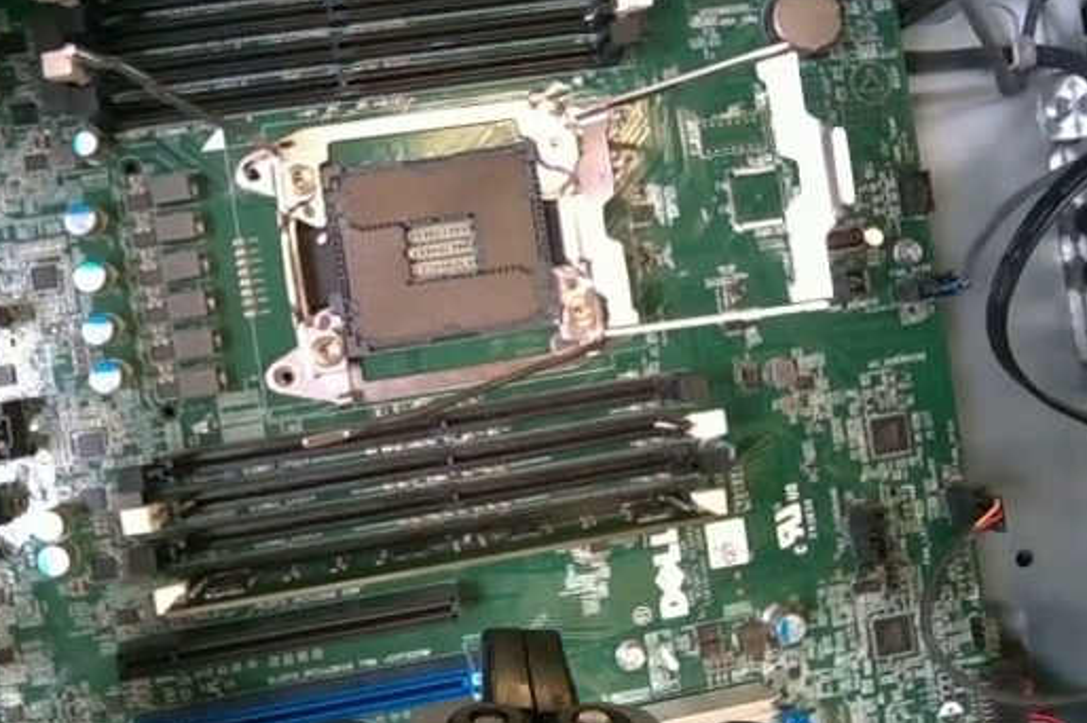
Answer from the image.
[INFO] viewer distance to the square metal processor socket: 0.23 m
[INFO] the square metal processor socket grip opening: 0.06 m
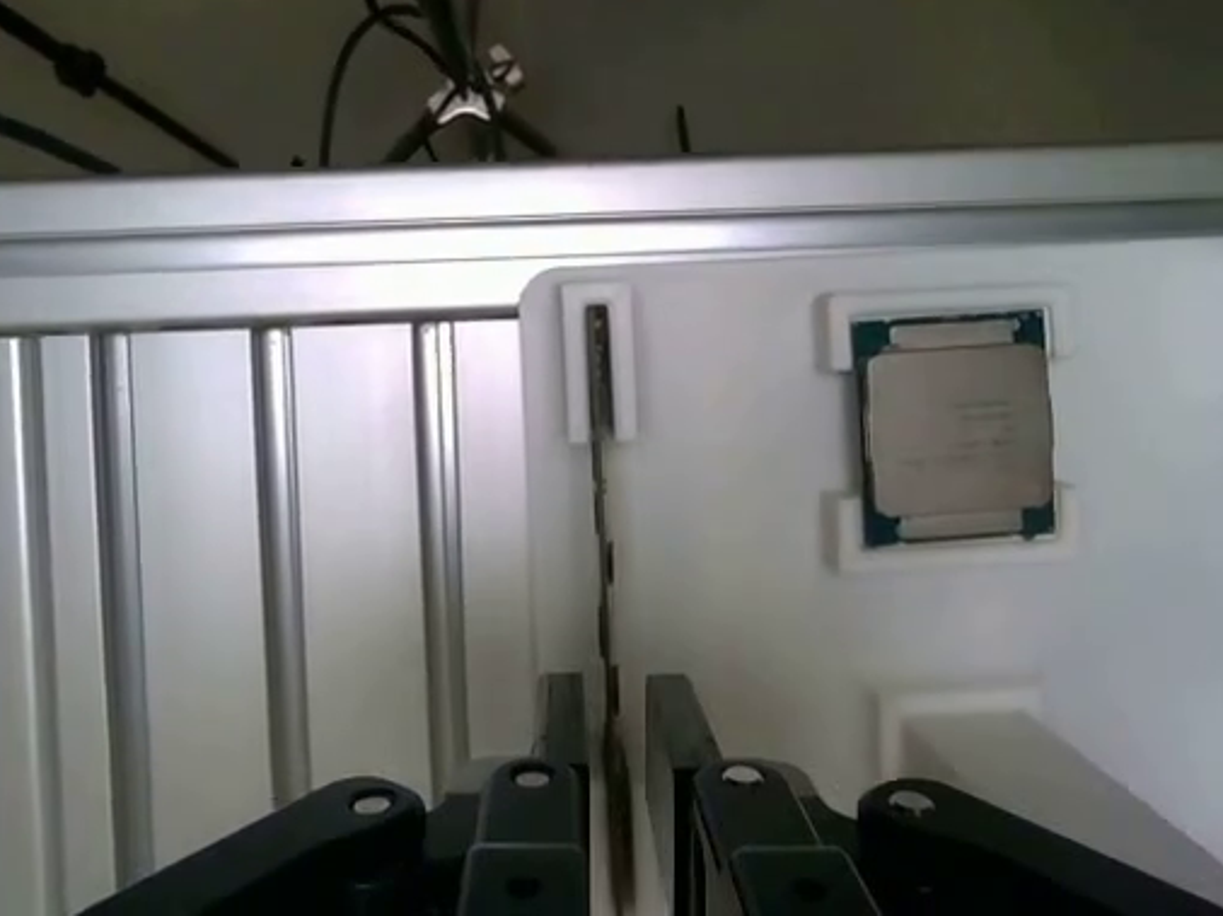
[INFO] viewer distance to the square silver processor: 0.21 m
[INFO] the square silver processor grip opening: 0.04 m
